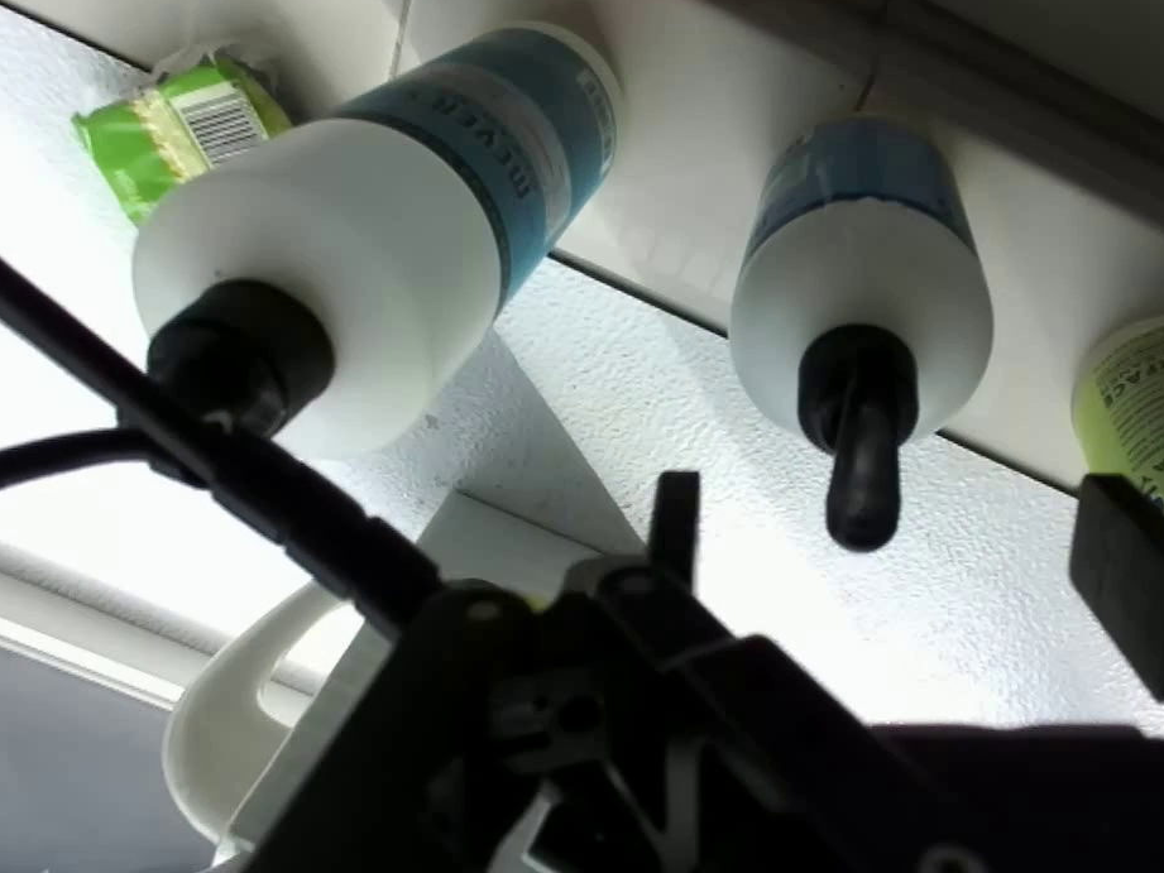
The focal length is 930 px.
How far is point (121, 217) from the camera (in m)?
0.37
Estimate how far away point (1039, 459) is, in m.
0.37
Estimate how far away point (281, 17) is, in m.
0.32
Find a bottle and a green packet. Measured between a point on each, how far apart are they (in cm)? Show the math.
Bottle: at (331, 262), depth ≈ 17.2 cm
Green packet: at (163, 135), depth ≈ 32.5 cm
Gap across the image ≈ 14.0 cm
Depth gap = 32.5 - 17.2 = 15.3 cm
Straight-line distance = sqrt(gap across the image^2 + depth gap^2) = sqrt(14.0^2 + 15.3^2) = 20.7 cm
